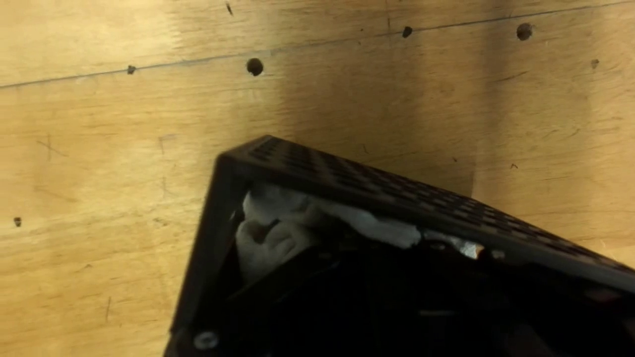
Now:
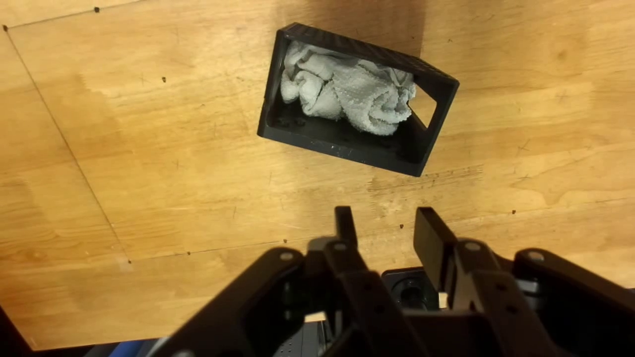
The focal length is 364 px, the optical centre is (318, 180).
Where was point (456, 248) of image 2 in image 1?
on the gripper
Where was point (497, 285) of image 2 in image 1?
on the gripper
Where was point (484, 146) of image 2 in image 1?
hidden
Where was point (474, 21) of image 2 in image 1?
[549, 138]
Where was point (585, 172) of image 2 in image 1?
out of view
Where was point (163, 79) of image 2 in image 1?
[17, 221]
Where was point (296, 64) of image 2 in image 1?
[259, 214]
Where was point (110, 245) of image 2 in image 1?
out of view
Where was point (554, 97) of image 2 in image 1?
out of view
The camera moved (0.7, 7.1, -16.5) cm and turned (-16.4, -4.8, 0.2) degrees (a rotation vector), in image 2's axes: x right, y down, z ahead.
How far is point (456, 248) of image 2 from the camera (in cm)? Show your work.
Match in image 1: it moves with the camera, so can't triangulate
Depth by eye ≈ 12.7 cm
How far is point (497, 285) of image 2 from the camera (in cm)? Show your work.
Match in image 1: it moves with the camera, so can't triangulate
Depth by eye ≈ 9.7 cm
